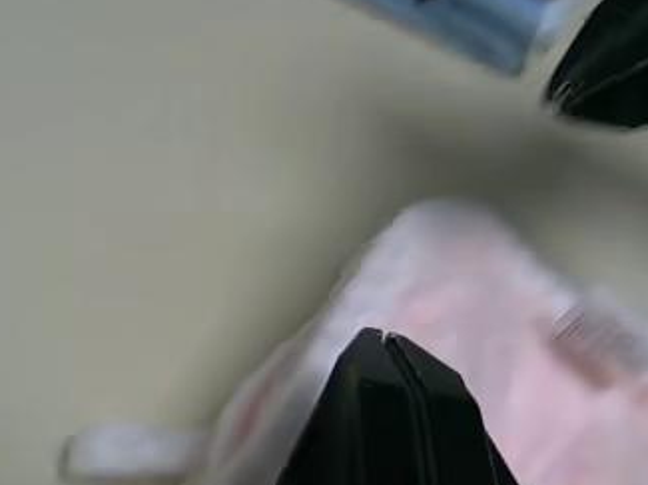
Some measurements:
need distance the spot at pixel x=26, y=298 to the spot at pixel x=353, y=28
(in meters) It's about 0.205 m.
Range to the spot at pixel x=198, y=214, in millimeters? Somewhere near 255 mm.
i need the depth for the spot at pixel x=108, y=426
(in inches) It's 7.6 in away.
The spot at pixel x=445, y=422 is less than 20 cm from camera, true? yes
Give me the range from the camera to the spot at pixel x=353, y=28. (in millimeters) Close to 360 mm.
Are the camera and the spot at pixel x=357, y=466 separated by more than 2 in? yes
